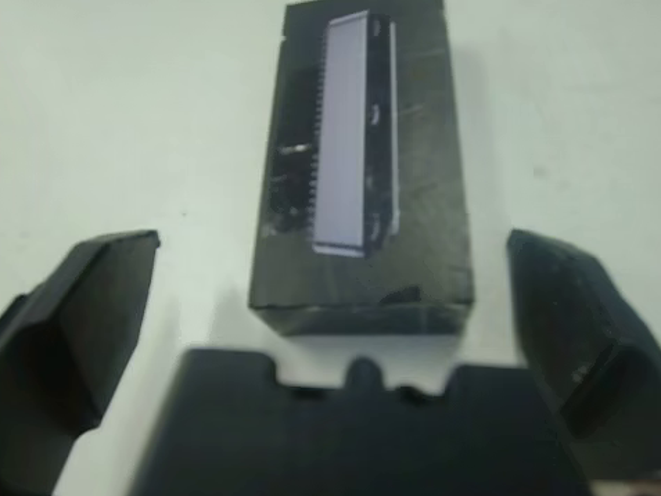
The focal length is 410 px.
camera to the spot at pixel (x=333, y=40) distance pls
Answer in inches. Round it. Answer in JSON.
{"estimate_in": 6}
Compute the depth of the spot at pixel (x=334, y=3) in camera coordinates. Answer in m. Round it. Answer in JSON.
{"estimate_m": 0.16}
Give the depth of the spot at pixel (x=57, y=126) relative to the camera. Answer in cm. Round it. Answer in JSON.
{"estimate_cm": 21}
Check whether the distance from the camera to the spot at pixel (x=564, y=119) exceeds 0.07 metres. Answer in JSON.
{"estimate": true}
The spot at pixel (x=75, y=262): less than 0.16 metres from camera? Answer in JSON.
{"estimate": true}
